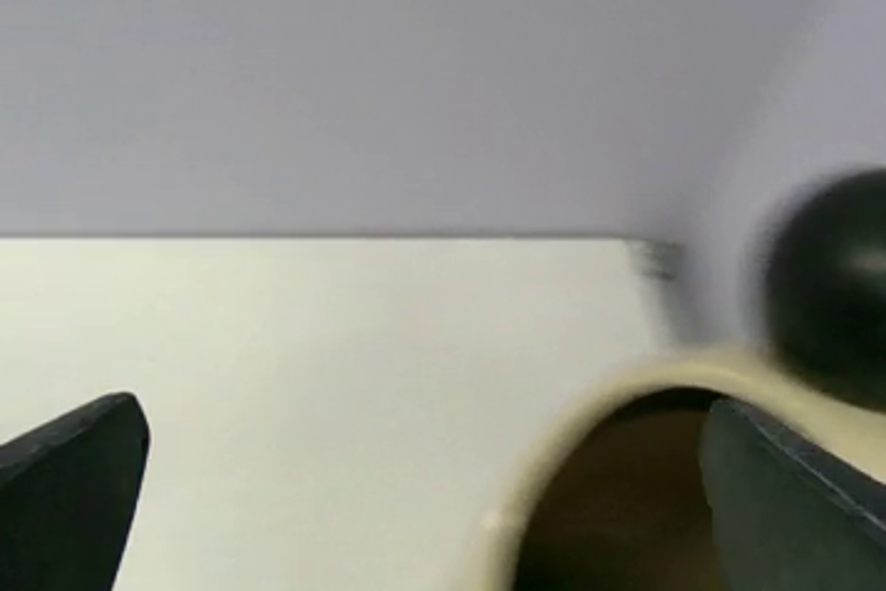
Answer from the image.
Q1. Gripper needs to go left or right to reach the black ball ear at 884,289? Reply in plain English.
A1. In this image, the black ball ear at 884,289 sits on the gripper's right.

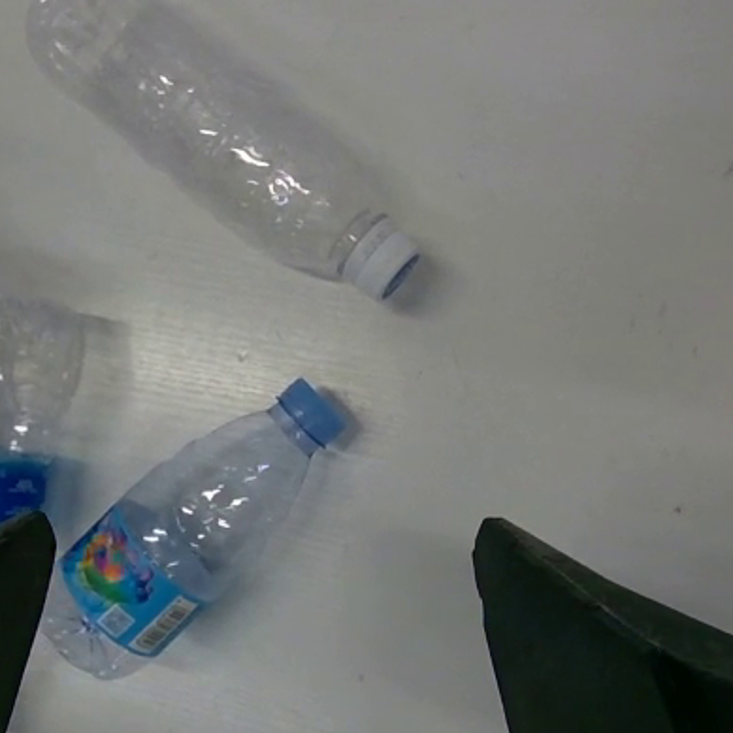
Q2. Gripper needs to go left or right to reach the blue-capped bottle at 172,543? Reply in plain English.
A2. In this image, the blue-capped bottle at 172,543 sits on the gripper's left.

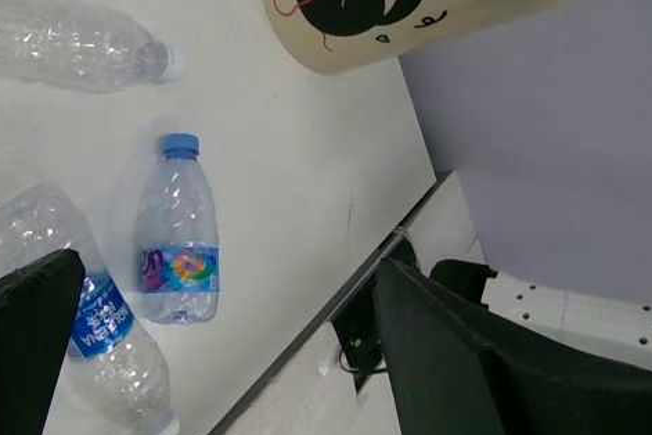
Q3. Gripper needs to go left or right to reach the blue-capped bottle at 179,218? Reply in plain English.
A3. In this image, the blue-capped bottle at 179,218 sits on the gripper's left.

